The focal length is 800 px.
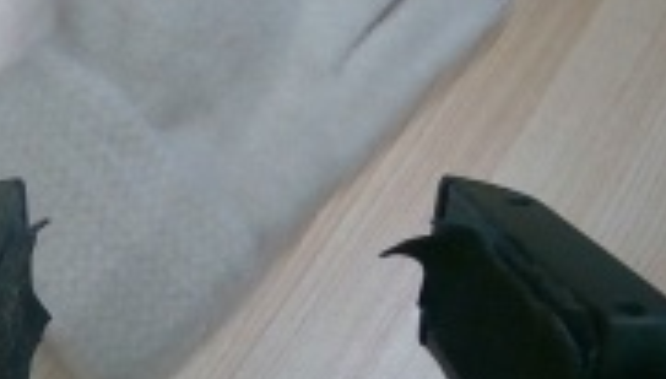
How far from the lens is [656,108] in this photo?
0.256m

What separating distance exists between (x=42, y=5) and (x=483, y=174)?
12.6 centimetres

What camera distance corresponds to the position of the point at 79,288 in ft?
0.545

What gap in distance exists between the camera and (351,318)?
0.203 metres

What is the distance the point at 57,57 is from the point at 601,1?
0.545ft

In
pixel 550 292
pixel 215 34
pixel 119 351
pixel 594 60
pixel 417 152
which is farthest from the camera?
pixel 594 60

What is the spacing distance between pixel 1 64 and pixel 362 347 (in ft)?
0.377

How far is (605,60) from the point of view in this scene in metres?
0.256

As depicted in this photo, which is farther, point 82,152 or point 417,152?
point 417,152

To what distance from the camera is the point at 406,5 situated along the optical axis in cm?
23.4

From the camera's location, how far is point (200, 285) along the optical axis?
17.8 cm

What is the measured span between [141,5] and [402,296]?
9.7 centimetres

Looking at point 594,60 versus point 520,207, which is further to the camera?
point 594,60

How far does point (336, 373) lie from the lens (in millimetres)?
197

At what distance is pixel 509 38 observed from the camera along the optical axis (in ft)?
0.810

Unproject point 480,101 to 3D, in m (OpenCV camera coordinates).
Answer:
(0.039, -0.024, 0.236)

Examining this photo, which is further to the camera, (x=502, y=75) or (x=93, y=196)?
(x=502, y=75)

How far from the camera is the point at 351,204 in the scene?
8.39 inches

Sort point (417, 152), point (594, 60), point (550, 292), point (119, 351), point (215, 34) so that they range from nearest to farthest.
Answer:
point (550, 292), point (119, 351), point (215, 34), point (417, 152), point (594, 60)

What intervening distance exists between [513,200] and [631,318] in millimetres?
31

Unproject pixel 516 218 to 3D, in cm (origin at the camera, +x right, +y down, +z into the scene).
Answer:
(2.1, 0.4, 10.1)

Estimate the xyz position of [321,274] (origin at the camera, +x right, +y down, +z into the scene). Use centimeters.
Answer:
(-0.3, 2.1, 20.4)
